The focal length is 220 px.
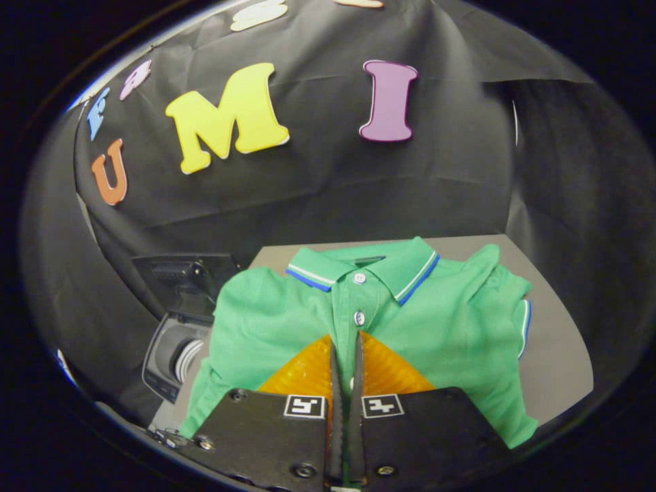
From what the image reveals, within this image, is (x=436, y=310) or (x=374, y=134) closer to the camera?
(x=436, y=310)

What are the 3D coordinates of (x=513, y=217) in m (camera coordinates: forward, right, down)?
(0.459, 0.529, -0.098)

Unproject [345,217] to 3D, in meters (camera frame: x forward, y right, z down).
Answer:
(0.679, 0.053, -0.101)

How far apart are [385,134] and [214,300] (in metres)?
0.63

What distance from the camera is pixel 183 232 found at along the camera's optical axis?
2.369 feet

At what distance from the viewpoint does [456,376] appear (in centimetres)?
10.1

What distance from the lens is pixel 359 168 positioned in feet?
1.90

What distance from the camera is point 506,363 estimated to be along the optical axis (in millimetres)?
93

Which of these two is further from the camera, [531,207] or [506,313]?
[531,207]

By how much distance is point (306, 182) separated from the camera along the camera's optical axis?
0.61m

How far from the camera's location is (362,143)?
531 mm

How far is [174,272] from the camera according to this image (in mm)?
368

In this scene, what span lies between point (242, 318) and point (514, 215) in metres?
0.69

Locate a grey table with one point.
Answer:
(555, 355)

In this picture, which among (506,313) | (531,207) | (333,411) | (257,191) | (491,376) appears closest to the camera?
(333,411)

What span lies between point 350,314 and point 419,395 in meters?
0.10

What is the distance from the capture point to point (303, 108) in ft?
1.52

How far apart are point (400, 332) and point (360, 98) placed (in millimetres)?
596
